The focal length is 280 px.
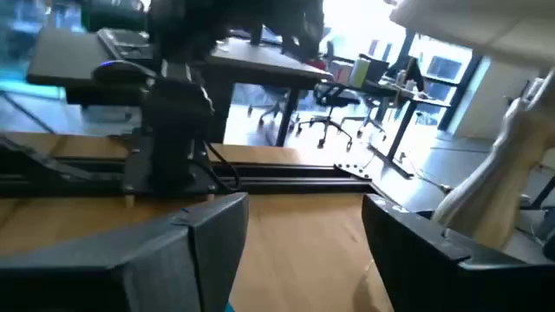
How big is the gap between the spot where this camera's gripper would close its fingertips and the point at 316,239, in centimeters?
31.1

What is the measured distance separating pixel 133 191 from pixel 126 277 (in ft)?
1.20

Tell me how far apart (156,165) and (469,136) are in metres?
5.50

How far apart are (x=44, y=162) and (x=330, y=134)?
123.57 inches

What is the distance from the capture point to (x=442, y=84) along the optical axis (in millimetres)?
4601

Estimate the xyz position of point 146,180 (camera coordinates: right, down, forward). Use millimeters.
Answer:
(-187, 33, 383)

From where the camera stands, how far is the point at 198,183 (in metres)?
0.41

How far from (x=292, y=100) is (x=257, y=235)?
2.19m

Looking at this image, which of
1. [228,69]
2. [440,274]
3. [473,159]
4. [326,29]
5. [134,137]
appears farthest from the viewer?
[473,159]

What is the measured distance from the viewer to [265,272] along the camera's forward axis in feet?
1.07

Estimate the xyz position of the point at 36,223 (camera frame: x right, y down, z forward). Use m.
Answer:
(-0.274, 0.074, 0.310)

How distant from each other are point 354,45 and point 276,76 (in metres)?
3.00

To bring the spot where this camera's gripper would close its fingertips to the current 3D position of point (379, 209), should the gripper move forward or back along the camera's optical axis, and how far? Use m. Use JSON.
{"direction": "back", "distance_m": 0.019}

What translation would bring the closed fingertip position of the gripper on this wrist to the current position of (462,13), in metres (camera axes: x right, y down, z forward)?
(0.086, -0.095, 0.041)

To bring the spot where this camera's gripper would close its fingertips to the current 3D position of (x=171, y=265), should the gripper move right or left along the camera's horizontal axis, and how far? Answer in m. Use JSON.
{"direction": "left", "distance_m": 0.031}

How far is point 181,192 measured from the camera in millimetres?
389

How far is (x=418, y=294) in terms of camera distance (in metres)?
0.07

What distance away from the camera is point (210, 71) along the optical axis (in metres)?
0.70

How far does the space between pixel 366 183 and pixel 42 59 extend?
71.8 centimetres

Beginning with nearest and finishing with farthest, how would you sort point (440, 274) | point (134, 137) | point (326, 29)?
point (440, 274)
point (326, 29)
point (134, 137)

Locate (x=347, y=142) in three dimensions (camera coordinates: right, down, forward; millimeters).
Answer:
(739, -159, 3285)

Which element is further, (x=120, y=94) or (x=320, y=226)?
(x=120, y=94)

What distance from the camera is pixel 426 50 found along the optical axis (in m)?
4.12

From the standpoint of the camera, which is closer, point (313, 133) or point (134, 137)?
point (134, 137)

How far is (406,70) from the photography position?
2.78m

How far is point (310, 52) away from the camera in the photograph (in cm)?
27.5

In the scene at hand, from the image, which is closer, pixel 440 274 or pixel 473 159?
pixel 440 274
